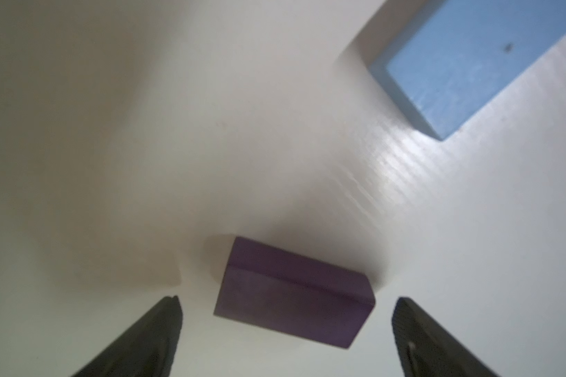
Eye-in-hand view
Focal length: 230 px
Operator: Is the light blue block located at [491, 21] within a radius of 20 centimetres around the gripper fingertips? Reply YES or NO.
Robot: YES
Operator: Say how far the tool tip is from the purple block located at [284, 292].
Robot: 1.1 centimetres
